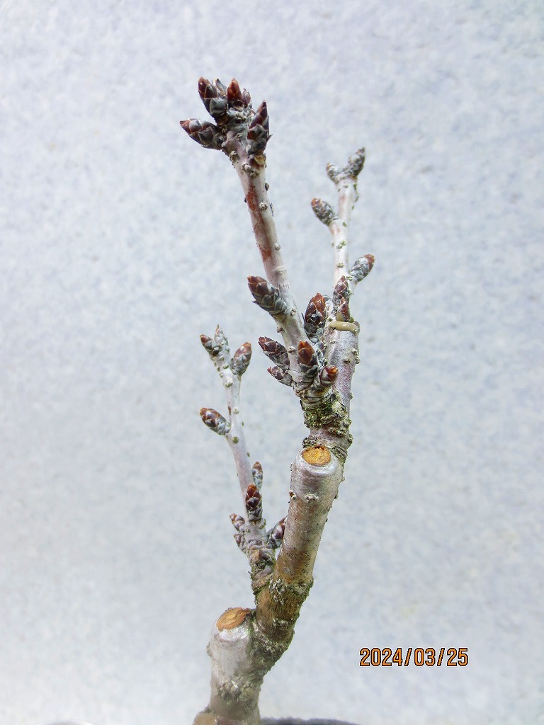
What is the depth value of the reddish brown bud located at (x=314, y=315)? Measure in cm. Round it. Don't use digits.
Thirteen centimetres

What's the as-the-crow-flies distance from the reddish brown bud located at (x=314, y=315) to the cluster of buds located at (x=230, y=120)? Measure in cm. Round it. Don't use digits.
Four centimetres

Point (x=278, y=598) and the cluster of buds located at (x=230, y=120): which of them is farther from the lens?
Point (x=278, y=598)

How far off is point (x=261, y=564) from whoever took this picture? Measure in cm. Round it. Don't use digits.
Sixteen centimetres

Camera distance of point (x=263, y=550)? Measure in cm. Round it. Don't use digits.
Sixteen centimetres

